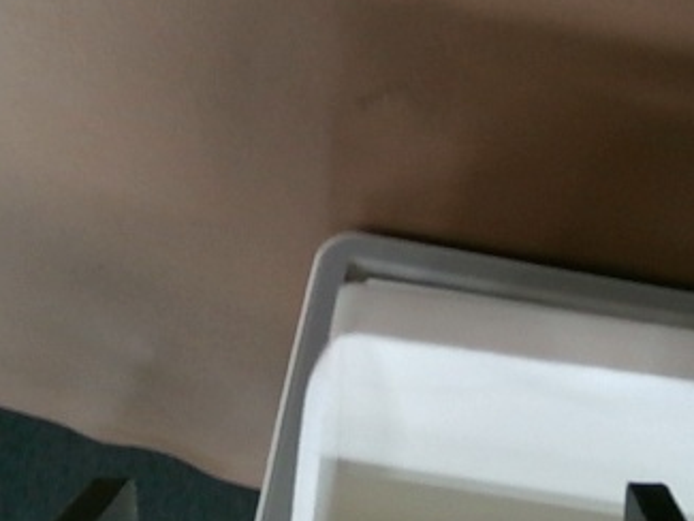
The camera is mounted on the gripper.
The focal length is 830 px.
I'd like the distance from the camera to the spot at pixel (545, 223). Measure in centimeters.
30.4cm
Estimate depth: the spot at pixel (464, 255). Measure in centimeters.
32.4cm
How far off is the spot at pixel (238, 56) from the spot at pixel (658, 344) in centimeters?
15.3cm
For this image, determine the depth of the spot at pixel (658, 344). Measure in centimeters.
22.3cm
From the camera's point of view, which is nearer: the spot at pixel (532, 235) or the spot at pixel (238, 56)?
The spot at pixel (238, 56)
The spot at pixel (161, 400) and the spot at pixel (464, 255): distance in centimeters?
31.2cm
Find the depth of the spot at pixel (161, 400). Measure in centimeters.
56.9cm
